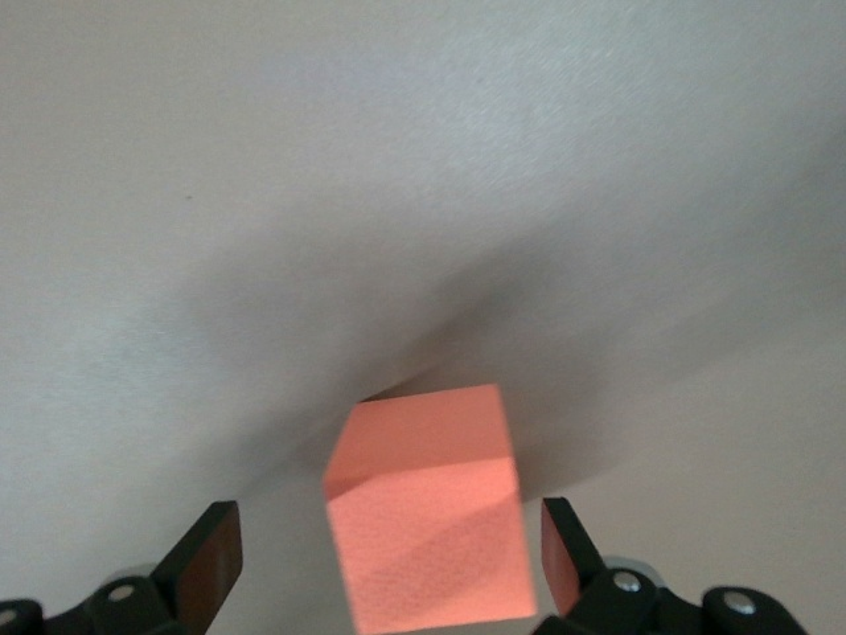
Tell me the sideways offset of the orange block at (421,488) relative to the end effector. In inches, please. right: 0.4 inches
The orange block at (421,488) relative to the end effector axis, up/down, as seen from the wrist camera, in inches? up: 0.4 inches
